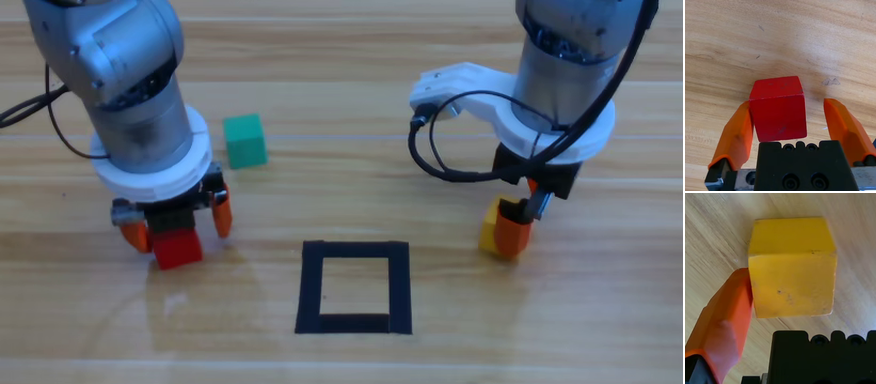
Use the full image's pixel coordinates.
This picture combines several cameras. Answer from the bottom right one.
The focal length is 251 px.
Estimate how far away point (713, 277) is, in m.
0.161
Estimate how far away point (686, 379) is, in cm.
7.7
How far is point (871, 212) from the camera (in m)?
0.145
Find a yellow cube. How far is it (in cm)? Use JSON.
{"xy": [791, 266], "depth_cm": 11.2}
